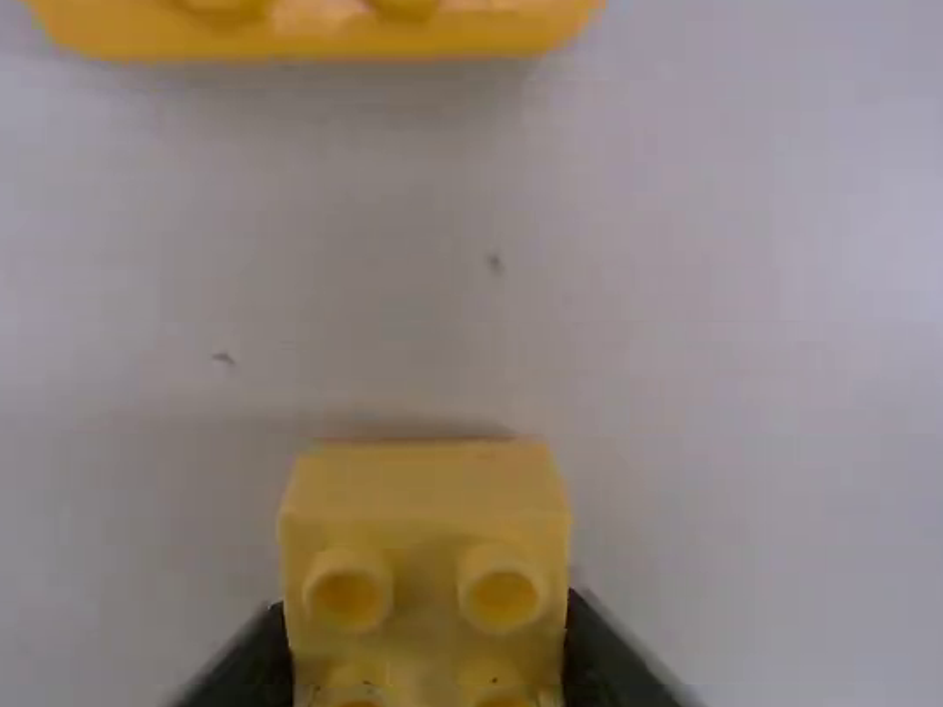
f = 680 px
Question: What horizontal-and-vertical displacement aligns the gripper with the yellow four-stud block at <425, 554>?
Answer: left: 0.0 centimetres / up: 2.4 centimetres

